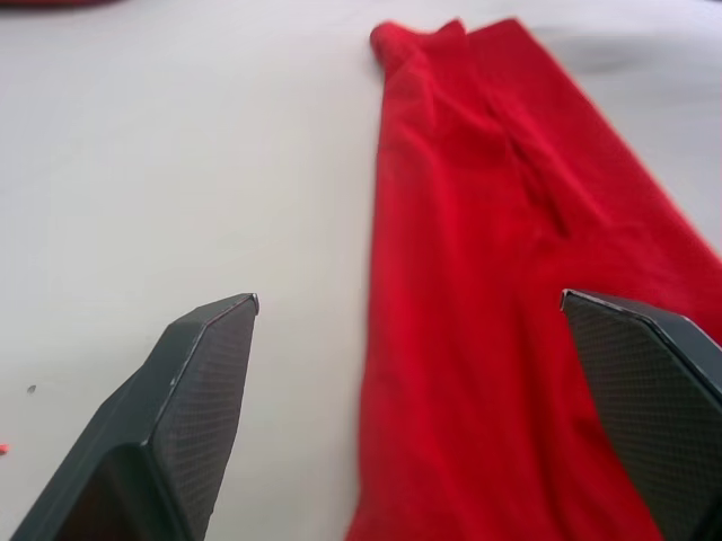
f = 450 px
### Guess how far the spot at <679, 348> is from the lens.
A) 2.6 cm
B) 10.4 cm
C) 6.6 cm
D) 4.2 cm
C

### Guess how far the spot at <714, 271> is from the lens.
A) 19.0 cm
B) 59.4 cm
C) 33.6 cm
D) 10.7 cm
A

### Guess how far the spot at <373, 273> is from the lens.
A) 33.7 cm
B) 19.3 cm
B

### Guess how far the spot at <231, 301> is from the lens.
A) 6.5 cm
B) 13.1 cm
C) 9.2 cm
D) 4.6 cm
C

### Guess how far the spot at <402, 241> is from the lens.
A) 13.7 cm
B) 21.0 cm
B

